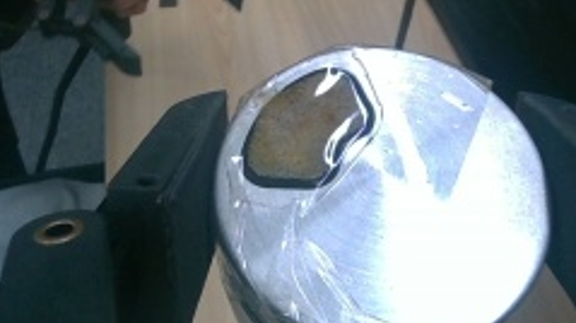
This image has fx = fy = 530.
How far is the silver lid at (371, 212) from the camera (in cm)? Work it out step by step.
Real span ≈ 5.1 cm
Edges: (218, 221), (543, 202)
Span in the image = √((543 − 218)² + (221 − 202)²) = 326 px
Distance = focal length × real span ÷ span in the image = 530 × 5.1 ÷ 326 = 8.3 cm
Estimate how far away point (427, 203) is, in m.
0.082
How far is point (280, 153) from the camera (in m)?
0.086
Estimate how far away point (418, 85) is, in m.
0.094
